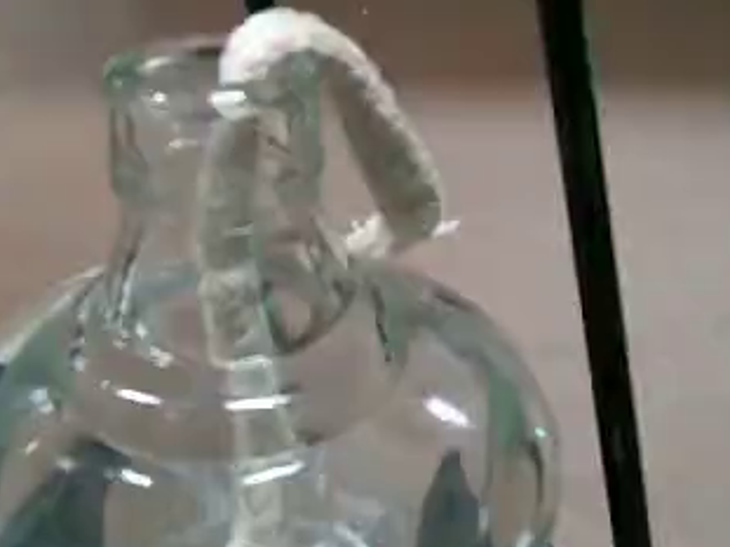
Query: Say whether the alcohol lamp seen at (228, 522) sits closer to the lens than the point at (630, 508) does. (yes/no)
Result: Yes
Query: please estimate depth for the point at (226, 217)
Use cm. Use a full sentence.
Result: The camera is separated from the point at (226, 217) by 10.5 centimeters.
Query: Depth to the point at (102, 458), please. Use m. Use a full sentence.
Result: Relative to the camera, the point at (102, 458) sits at a depth of 0.110 meters.
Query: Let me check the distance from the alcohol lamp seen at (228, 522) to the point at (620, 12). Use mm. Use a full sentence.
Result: Between the alcohol lamp seen at (228, 522) and the point at (620, 12), the distance is 694 millimeters.
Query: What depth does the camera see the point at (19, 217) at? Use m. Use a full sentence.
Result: Seen from the camera, the point at (19, 217) lies at a depth of 0.335 meters.
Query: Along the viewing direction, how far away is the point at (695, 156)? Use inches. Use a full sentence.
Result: Looking through the camera, the point at (695, 156) is about 15.8 inches away.
